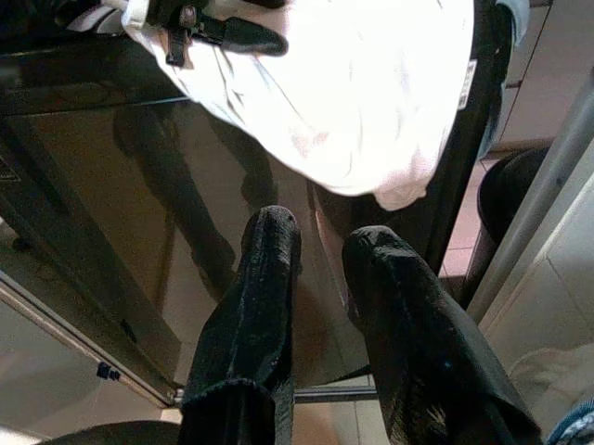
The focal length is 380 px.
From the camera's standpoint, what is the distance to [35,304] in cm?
51.2

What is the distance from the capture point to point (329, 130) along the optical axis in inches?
12.29

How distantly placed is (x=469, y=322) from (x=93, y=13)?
1.078 feet

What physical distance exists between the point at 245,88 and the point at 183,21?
0.061m

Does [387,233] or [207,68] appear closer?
[387,233]

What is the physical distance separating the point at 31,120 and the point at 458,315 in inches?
15.86

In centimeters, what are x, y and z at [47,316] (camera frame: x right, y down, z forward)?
(-35.4, 14.0, 52.7)

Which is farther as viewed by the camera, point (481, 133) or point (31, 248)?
point (31, 248)

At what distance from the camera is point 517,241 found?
37.8 cm

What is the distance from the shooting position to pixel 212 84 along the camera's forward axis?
287 millimetres

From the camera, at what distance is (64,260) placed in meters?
0.517

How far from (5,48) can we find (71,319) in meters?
0.407

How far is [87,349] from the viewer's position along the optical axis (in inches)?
23.49

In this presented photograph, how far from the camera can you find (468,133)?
0.355 metres

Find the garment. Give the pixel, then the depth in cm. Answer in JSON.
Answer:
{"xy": [353, 101], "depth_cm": 29.9}

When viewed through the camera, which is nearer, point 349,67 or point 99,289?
point 349,67

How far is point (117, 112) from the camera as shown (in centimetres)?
33.0

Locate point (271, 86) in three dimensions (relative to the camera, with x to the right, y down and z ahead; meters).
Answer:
(-0.021, -0.102, 0.292)
